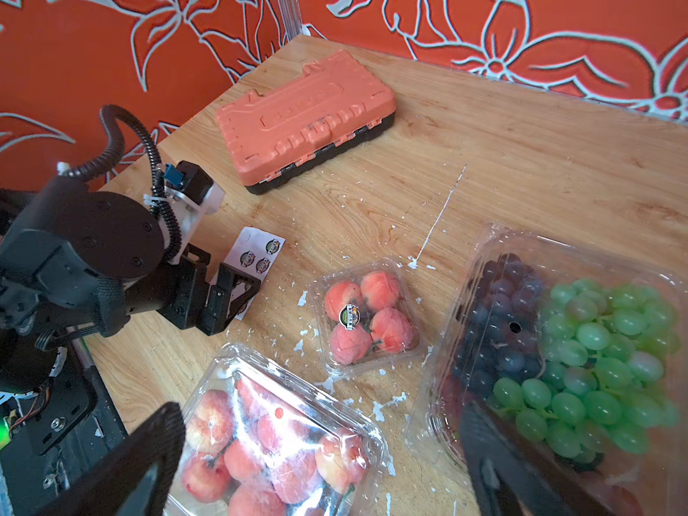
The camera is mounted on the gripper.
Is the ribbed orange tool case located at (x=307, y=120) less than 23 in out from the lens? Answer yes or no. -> yes
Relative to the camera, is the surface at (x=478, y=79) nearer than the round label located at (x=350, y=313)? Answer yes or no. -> no
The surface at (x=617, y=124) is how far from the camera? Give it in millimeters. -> Close to 428 mm.
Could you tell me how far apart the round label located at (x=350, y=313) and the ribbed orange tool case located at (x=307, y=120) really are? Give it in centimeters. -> roughly 29.5 cm
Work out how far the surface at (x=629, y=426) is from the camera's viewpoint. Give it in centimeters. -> 20.4 cm or so.
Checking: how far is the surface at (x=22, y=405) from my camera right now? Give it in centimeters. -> 32.8 cm, roughly.
